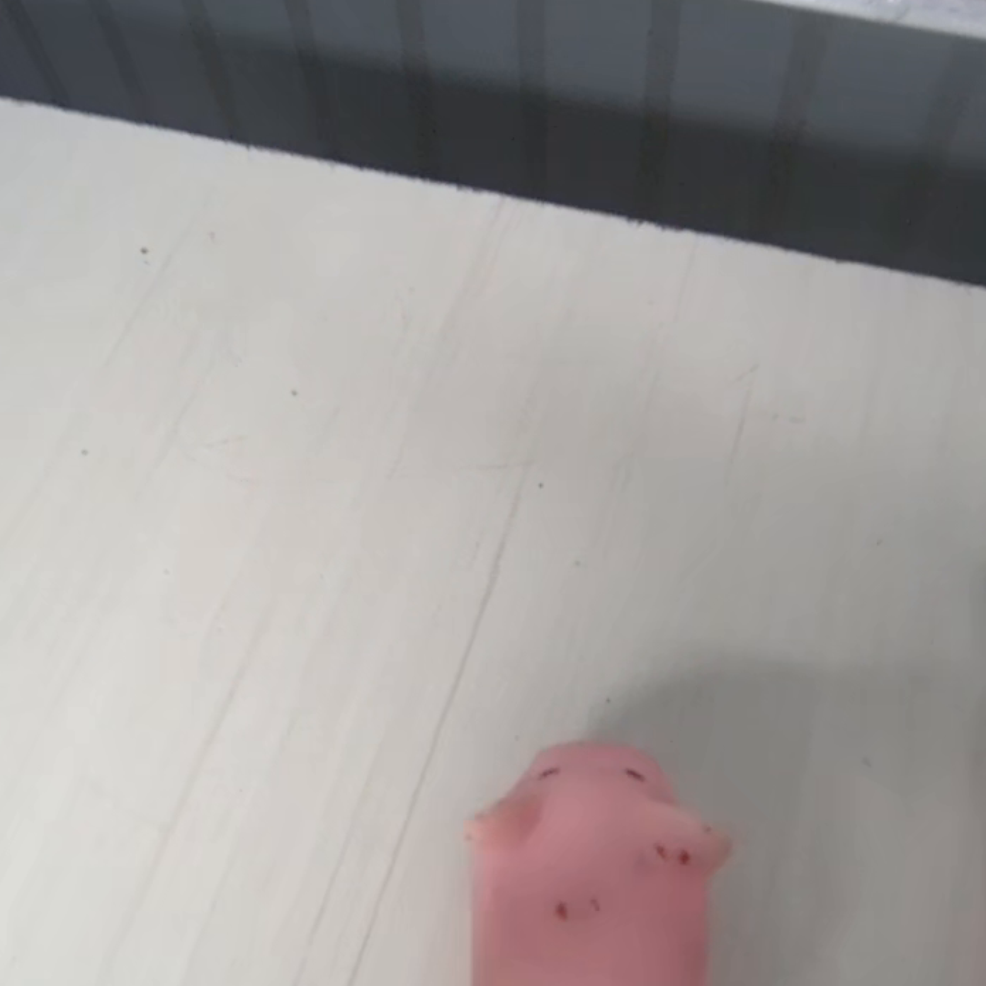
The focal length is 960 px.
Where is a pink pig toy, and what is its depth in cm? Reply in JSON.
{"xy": [594, 860], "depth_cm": 11.8}
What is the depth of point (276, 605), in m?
0.165
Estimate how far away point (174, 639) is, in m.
0.164
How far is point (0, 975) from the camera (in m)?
0.141
